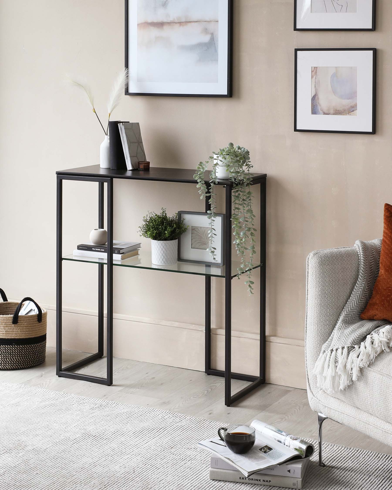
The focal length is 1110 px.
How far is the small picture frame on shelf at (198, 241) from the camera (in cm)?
504.4
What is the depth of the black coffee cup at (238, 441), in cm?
359.4
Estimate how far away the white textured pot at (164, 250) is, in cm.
506.1
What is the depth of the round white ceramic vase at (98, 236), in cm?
535.6
